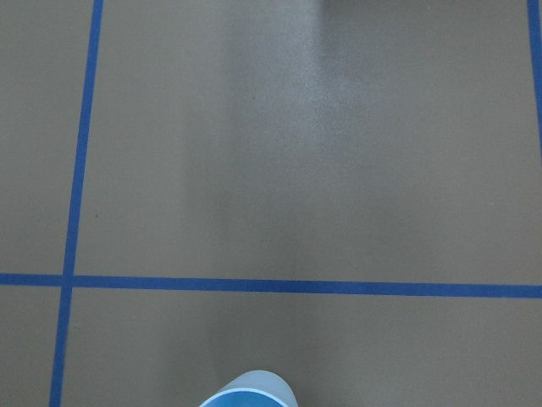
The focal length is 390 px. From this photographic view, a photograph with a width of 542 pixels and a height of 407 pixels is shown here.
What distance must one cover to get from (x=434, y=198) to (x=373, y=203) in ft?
0.16

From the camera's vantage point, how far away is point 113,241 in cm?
34.1

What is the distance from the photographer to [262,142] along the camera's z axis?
34.4 centimetres

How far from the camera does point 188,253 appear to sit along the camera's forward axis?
334 mm

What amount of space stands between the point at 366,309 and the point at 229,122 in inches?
7.77

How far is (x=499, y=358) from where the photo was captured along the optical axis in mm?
302

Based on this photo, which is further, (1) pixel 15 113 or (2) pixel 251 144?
(1) pixel 15 113

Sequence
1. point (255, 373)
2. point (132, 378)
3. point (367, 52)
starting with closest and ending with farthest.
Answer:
point (255, 373), point (132, 378), point (367, 52)

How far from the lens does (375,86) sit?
1.128 feet

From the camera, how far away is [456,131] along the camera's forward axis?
33.2cm

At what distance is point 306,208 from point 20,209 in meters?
0.26

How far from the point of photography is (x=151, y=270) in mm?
334

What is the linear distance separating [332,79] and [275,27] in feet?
0.24

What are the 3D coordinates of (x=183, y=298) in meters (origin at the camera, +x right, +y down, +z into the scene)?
(-0.074, 0.081, 0.328)

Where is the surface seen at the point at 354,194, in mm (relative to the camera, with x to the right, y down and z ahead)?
(70, -6, 331)

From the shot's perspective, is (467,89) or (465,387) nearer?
(465,387)

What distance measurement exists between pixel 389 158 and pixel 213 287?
184 millimetres

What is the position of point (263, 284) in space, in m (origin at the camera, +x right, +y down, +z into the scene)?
(-0.006, 0.069, 0.325)

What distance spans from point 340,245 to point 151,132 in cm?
19.5

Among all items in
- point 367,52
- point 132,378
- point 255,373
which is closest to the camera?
point 255,373

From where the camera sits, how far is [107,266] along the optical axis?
0.34 meters

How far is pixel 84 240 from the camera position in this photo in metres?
0.34
